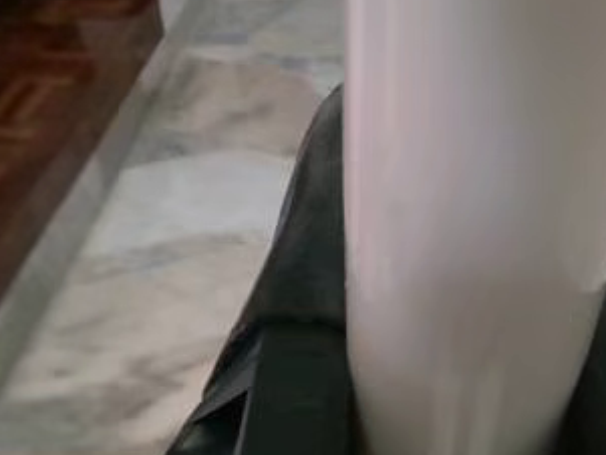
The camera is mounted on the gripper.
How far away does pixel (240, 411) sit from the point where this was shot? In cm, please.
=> It's roughly 6.7 cm from the lens.
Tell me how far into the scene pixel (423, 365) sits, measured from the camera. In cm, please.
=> 6.3 cm, roughly.
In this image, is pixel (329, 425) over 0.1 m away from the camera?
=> no
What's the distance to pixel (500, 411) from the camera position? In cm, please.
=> Close to 6.6 cm.
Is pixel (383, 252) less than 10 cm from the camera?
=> yes
